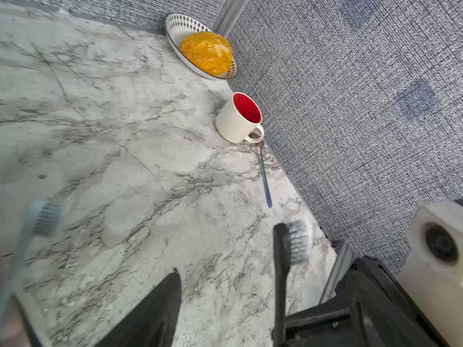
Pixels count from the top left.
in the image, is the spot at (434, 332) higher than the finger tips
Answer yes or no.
No.

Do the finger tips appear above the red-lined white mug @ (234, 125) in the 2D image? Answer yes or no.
No.

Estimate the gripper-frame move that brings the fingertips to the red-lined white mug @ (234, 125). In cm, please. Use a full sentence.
It's 5.8 cm left, 4.7 cm down and 38.0 cm forward in the gripper's frame.

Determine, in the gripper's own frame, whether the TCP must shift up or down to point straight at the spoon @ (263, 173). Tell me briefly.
It's down.

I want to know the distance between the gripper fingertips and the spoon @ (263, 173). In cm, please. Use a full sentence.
Distance from the claw tips to the spoon @ (263, 173) is estimated at 42.4 cm.

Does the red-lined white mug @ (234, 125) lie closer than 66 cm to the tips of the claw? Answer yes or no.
yes

